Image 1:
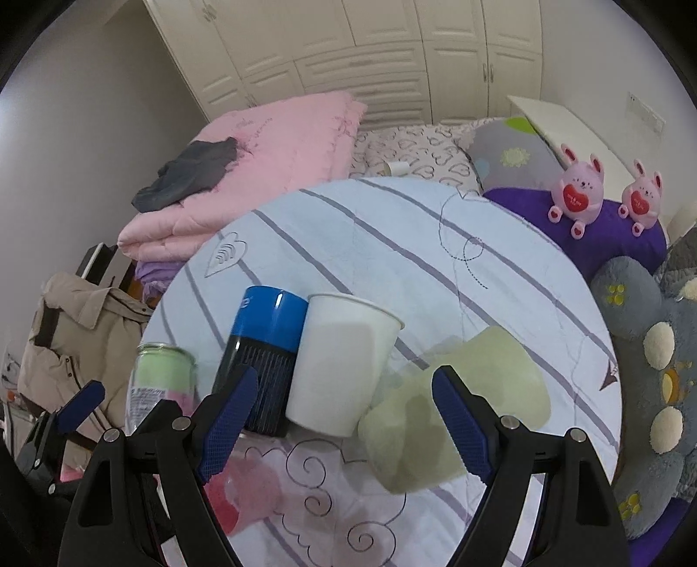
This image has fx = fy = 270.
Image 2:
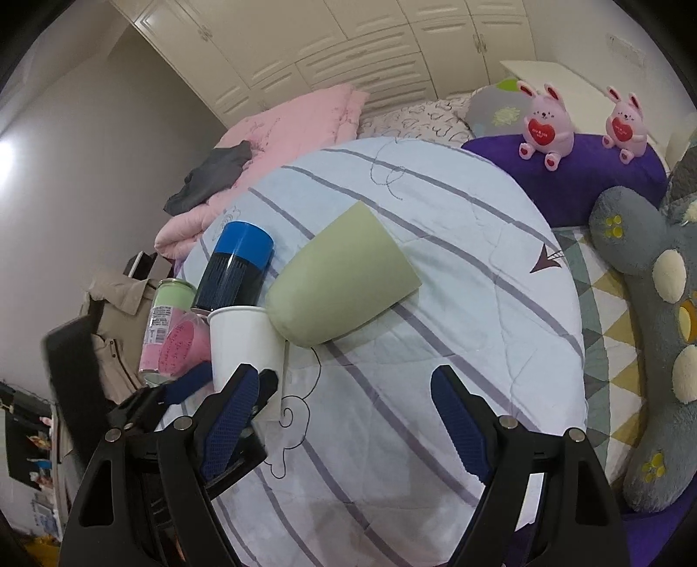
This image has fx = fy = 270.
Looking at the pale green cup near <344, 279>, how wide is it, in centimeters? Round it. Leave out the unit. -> 7
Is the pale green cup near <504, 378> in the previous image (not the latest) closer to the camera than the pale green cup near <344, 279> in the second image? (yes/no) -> Yes
